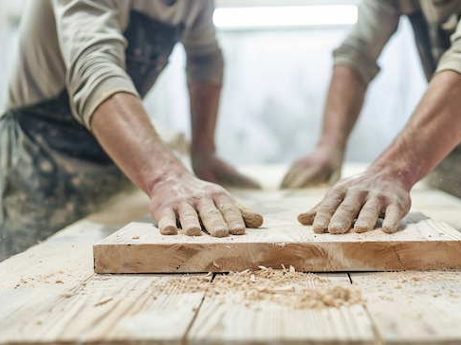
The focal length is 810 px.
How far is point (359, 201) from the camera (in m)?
1.032
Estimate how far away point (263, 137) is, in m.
1.806
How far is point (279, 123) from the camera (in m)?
1.791
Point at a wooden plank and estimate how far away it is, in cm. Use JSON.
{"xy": [286, 246], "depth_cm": 93.0}
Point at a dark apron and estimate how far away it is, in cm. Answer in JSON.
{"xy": [64, 152], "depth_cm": 137.1}
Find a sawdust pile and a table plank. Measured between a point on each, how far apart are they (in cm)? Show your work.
Sawdust pile: at (274, 289), depth ≈ 86.4 cm
Table plank: at (453, 329), depth ≈ 76.6 cm
Offset in the image plane ≈ 17.2 cm
Depth offset = 86.4 - 76.6 = 9.8 cm
Total distance = sqrt(offset in the image plane^2 + depth offset^2) = sqrt(17.2^2 + 9.8^2) = 19.8 cm
